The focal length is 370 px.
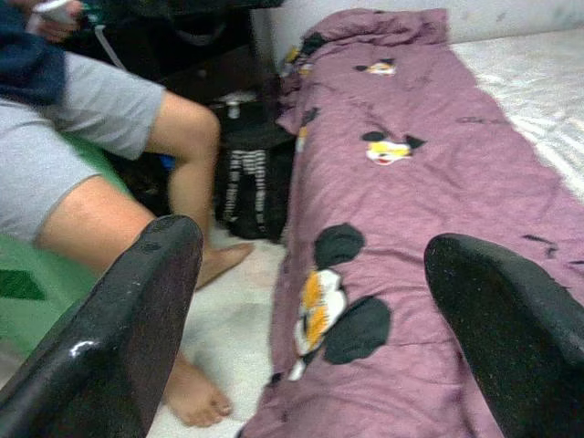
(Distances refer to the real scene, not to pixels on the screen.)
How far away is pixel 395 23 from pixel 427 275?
133.0 centimetres

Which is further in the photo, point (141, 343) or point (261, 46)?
point (261, 46)

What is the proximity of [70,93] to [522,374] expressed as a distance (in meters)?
0.820

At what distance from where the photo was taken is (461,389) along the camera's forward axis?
35.6cm

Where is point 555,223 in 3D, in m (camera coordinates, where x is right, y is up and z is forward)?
(0.386, -0.005, 0.536)

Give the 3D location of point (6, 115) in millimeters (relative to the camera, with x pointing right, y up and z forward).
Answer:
(-416, 151, 530)

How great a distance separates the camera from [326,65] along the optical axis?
118.8cm

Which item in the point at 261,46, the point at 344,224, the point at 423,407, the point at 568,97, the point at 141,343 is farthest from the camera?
the point at 261,46

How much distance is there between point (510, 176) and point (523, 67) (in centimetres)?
64.2

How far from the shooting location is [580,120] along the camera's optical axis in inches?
31.36

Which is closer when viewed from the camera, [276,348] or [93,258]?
[93,258]

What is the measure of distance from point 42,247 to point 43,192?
85 mm

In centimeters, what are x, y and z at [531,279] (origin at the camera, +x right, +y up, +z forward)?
(4.5, -1.1, 6.8)

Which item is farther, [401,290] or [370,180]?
[370,180]

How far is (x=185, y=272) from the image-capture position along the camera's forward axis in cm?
9.0

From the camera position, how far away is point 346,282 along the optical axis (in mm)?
513

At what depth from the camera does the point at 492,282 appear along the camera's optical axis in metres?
0.073

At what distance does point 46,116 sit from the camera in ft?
2.205

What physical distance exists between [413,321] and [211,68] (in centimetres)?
89.7

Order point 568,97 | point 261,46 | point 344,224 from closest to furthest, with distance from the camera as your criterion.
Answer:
point 344,224, point 568,97, point 261,46

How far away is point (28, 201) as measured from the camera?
507mm

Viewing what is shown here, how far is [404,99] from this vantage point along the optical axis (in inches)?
36.40
